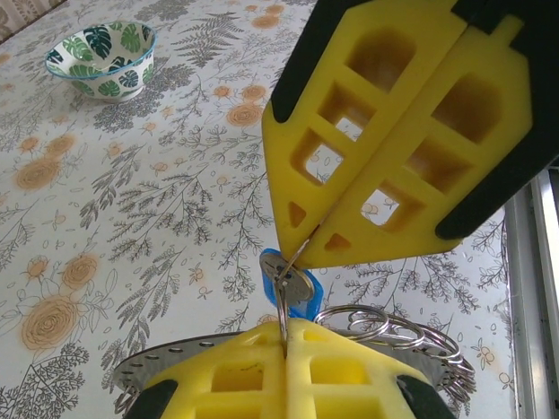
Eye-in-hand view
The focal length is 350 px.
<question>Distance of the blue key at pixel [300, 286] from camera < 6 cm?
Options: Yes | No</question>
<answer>No</answer>
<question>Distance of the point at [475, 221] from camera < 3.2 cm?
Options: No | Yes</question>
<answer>No</answer>
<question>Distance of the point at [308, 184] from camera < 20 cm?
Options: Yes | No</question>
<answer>Yes</answer>
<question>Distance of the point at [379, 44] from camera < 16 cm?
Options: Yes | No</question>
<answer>Yes</answer>
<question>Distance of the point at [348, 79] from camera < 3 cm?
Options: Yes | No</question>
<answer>No</answer>
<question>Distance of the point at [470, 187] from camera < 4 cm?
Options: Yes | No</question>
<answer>No</answer>
